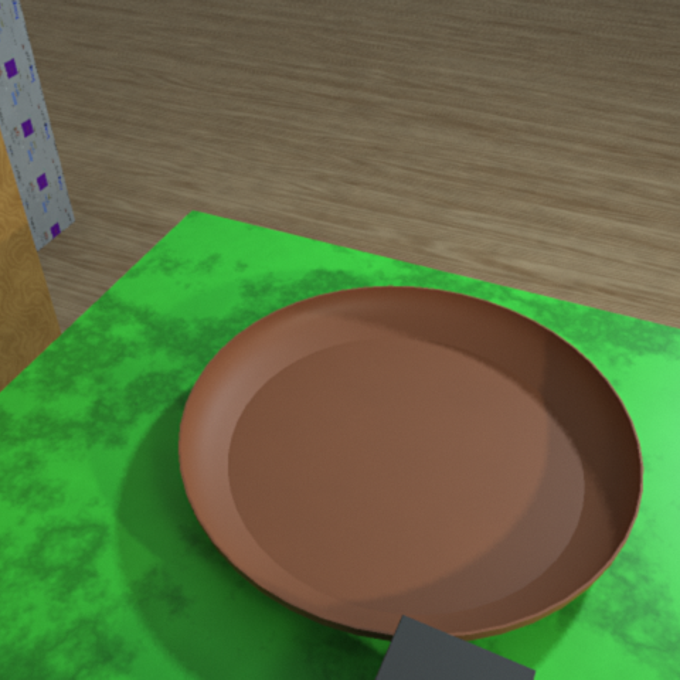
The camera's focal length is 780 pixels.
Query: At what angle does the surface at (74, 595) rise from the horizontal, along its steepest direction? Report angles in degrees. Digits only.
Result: 0
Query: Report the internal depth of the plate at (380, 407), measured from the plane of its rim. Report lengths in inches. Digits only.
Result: 1
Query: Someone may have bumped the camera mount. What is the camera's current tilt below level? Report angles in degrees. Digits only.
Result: 41
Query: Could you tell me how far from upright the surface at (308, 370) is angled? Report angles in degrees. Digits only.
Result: 90
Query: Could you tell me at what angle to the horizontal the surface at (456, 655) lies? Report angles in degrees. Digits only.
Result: 0
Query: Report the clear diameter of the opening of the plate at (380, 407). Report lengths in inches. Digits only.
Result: 10
